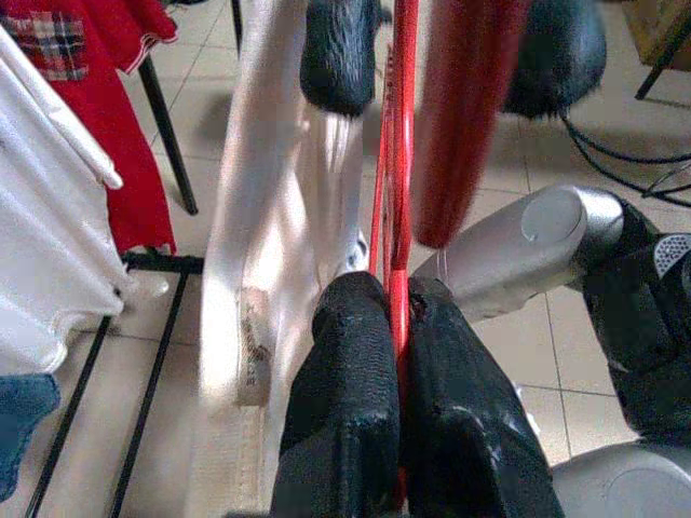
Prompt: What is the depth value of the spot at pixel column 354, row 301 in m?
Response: 0.076 meters

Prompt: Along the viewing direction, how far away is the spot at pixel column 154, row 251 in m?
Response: 0.988 meters

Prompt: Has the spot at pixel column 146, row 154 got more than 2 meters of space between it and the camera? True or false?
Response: false

